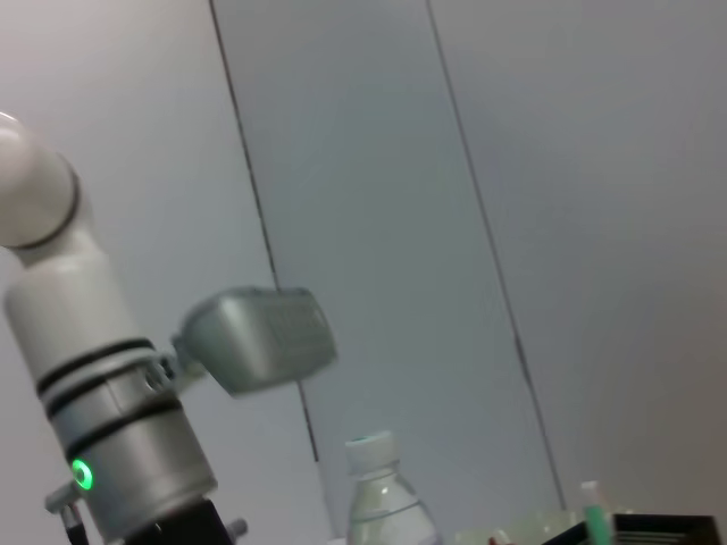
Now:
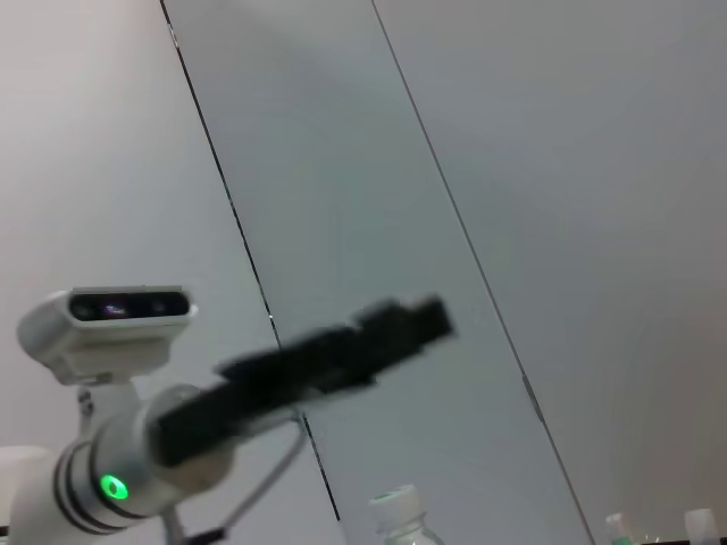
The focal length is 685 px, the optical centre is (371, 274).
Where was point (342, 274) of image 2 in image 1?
[344, 217]
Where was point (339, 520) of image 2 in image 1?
[316, 460]
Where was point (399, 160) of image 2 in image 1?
[415, 104]
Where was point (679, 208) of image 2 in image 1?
[698, 181]
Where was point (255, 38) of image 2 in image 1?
out of view
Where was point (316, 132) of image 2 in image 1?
[333, 66]
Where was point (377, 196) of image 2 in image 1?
[388, 140]
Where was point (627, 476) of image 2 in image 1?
[607, 447]
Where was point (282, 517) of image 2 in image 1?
[260, 450]
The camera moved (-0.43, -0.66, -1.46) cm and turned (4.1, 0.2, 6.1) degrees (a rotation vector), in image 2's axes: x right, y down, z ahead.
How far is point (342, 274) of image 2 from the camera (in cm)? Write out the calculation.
Same point in image 1: (344, 217)
Lens distortion: small
With the camera's turn undone = (344, 217) rotated by (-4.1, -0.2, -6.1) degrees = (338, 269)
Shift in y = 269 - 274 = -5 px, too small to triangulate
Estimated depth ≈ 90.6 cm
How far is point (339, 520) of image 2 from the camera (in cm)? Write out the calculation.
Same point in image 1: (316, 460)
Lens distortion: small
With the camera's turn undone = (316, 460) rotated by (-4.1, -0.2, -6.1) degrees = (336, 519)
Shift in x = 336 - 339 = -3 px, too small to triangulate
Estimated depth ≈ 98.6 cm
